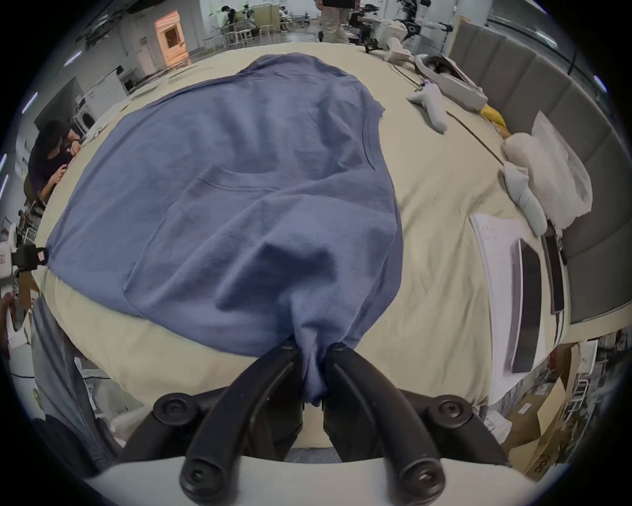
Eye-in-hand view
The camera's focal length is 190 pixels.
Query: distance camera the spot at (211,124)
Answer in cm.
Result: Roughly 19.0 cm from the viewpoint.
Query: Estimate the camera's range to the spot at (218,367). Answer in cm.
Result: Looks like 10.4 cm.
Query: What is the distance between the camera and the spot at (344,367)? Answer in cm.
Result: 7.1 cm, roughly.
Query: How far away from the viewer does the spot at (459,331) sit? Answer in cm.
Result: About 11.6 cm from the camera.
